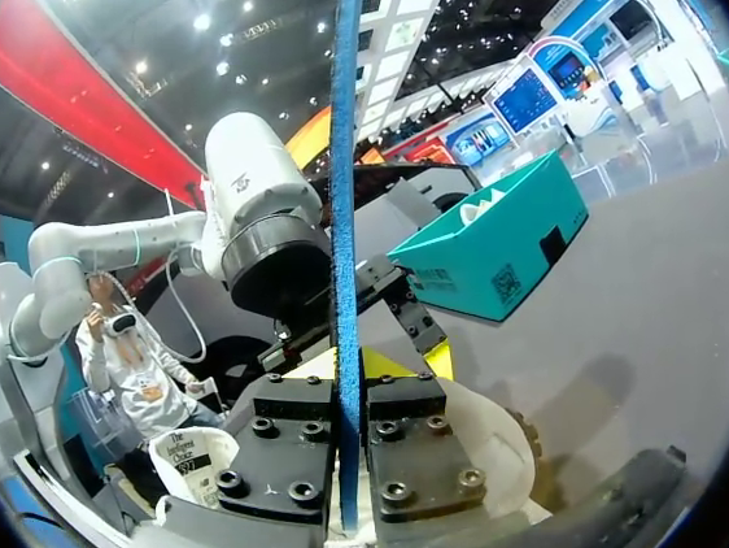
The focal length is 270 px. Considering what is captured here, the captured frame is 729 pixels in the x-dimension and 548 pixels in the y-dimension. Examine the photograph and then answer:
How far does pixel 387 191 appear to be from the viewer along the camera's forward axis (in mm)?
2715

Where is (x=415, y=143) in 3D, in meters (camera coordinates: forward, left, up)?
(6.892, -1.454, 3.557)

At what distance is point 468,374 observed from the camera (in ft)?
0.971

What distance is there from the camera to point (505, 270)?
1.125 feet

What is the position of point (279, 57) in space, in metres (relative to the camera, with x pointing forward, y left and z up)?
(4.390, 1.798, 4.645)

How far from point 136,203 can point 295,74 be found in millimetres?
4964

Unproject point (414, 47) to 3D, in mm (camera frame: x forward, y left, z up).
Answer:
(5473, -1466, 6025)

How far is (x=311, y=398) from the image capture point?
76 millimetres

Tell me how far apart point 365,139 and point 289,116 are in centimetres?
217.3

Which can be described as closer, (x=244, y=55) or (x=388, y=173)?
(x=388, y=173)

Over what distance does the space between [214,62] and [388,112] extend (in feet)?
15.987

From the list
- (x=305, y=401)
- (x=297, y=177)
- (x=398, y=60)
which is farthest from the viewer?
(x=398, y=60)

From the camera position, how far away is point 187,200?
5664 millimetres

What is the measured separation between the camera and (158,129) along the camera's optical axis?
391.3 centimetres

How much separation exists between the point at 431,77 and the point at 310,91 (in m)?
3.612

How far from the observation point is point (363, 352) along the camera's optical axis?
0.353 ft

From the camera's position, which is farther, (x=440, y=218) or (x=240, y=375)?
(x=240, y=375)

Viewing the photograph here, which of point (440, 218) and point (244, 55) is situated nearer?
point (440, 218)

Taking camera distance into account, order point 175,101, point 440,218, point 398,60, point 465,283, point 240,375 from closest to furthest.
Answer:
point 465,283
point 440,218
point 240,375
point 175,101
point 398,60

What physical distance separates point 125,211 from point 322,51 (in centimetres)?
616.1

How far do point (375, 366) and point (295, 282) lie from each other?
97 mm

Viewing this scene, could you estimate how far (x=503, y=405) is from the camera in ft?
0.699

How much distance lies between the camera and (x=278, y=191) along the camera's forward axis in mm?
219
